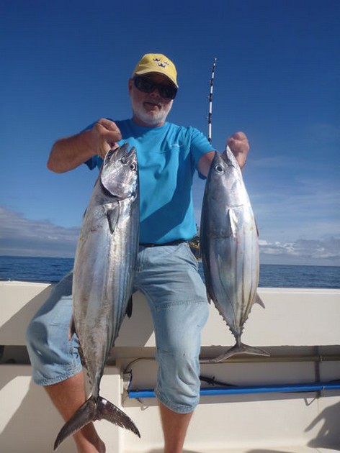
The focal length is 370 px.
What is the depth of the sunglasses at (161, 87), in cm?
136.0
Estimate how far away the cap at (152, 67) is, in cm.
139.5
